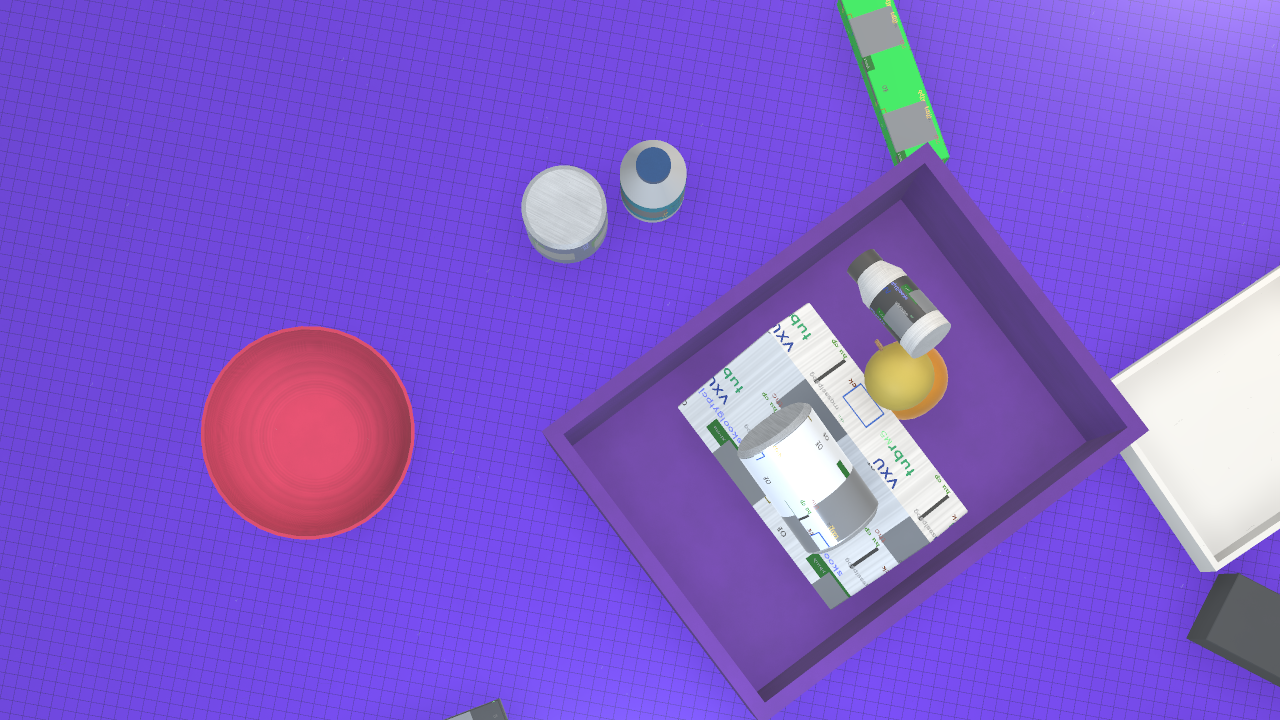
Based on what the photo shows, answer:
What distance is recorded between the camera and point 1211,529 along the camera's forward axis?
8.399 feet

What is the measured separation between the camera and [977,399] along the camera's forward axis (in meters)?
2.570

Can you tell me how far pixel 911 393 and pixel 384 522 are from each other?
0.499m

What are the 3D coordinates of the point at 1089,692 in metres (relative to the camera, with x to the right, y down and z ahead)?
(0.401, 0.297, 2.551)

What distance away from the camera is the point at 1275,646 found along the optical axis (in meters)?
2.465

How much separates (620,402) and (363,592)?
0.978 feet

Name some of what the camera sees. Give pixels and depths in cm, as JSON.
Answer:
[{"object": "can", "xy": [565, 214], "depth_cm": 247.5}]

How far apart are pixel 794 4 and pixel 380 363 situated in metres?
0.500

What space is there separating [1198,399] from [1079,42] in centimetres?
34.2

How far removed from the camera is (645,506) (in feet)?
8.404

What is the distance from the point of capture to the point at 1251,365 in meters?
2.572

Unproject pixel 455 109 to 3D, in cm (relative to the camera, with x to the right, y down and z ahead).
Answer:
(-16.8, -22.7, 259.4)

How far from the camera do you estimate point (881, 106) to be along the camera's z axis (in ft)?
8.374

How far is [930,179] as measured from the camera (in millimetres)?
2394

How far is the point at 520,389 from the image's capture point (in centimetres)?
257.3
